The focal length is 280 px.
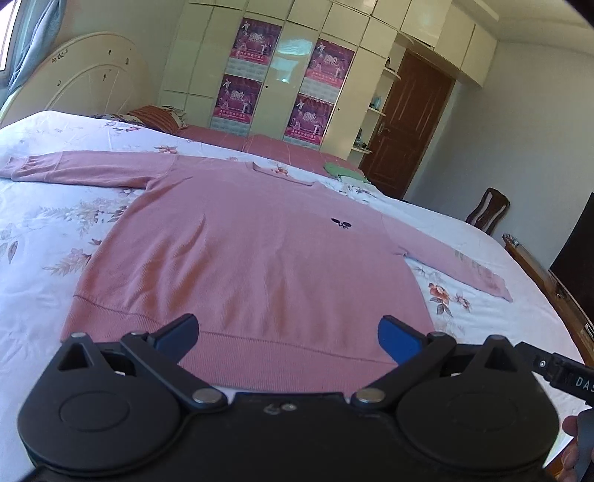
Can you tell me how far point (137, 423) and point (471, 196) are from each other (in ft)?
10.922

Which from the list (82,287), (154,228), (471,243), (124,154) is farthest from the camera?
(471,243)

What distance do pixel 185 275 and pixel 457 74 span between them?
380.5cm

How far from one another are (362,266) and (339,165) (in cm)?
181.3

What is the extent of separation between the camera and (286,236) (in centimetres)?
46.4

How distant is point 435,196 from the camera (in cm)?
322.4

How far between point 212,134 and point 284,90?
3.071 ft

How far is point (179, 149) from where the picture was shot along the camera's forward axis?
65.7 cm

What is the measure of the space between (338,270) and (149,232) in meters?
0.291

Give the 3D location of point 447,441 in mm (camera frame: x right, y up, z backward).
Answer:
(33, -40, -42)

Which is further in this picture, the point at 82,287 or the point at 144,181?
the point at 144,181

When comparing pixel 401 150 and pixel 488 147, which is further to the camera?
pixel 401 150

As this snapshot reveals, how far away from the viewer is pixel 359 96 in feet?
8.177

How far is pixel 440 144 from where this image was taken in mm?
3179

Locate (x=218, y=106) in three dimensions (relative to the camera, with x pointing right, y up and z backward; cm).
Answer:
(-71.9, 145.4, -243.0)

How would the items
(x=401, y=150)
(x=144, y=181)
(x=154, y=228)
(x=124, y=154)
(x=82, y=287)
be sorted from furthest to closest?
(x=401, y=150) → (x=124, y=154) → (x=144, y=181) → (x=154, y=228) → (x=82, y=287)

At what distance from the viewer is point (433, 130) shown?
3.193 meters

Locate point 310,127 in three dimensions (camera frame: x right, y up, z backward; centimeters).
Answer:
(19.7, 129.8, -266.5)

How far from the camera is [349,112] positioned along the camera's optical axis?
8.529ft

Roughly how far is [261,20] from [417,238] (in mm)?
2587

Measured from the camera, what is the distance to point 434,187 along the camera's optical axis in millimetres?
3255

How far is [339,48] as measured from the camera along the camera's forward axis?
2.169 m

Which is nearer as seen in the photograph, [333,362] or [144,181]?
[333,362]
